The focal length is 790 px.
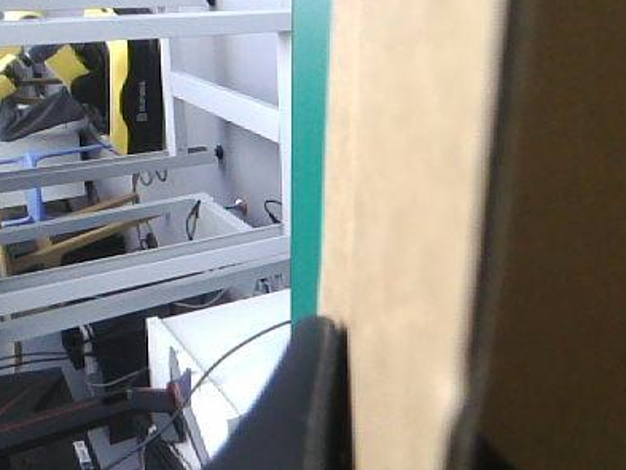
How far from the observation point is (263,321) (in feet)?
5.445

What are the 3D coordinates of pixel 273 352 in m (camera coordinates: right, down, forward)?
(-0.075, 0.223, 1.527)

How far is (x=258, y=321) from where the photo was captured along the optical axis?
1.663 meters

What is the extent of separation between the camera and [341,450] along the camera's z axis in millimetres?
98

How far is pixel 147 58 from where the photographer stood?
3123 mm

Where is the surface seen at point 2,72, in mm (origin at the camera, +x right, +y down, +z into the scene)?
(-1232, -650, 3161)

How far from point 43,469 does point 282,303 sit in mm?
598

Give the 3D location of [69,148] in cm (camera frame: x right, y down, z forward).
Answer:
(-109.2, -39.0, 357.5)

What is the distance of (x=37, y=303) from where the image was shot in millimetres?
1670

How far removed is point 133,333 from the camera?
6.518ft

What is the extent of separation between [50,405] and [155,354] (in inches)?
11.63

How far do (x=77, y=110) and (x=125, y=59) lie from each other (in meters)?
0.455

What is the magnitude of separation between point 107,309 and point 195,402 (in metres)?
0.373

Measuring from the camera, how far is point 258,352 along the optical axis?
153.4cm

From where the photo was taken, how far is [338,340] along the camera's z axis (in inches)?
4.27

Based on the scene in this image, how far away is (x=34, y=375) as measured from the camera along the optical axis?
5.055 ft
